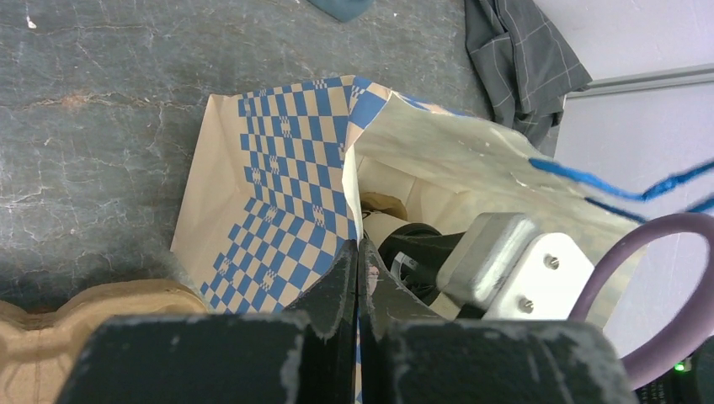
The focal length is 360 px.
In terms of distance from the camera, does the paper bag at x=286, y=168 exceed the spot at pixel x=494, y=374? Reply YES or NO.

YES.

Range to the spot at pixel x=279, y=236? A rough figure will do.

21 centimeters.

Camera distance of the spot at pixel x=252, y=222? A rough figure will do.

24 centimeters.

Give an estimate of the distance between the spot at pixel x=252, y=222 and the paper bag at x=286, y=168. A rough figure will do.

6 centimeters.

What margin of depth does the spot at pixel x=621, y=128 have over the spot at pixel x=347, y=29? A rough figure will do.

33 centimeters.

